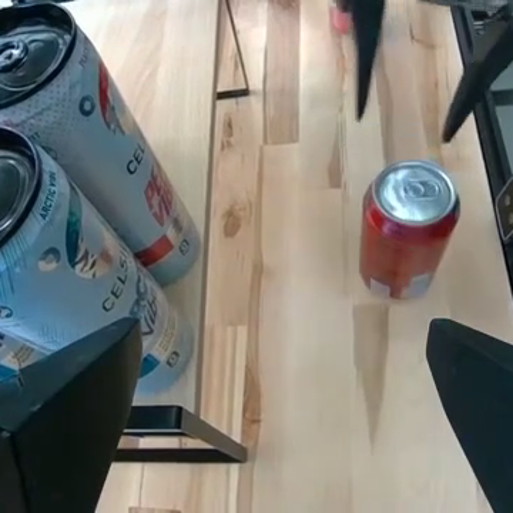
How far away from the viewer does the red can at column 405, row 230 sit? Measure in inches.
Estimated at 11.8 inches.
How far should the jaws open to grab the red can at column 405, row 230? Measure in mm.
Probably around 61 millimeters.
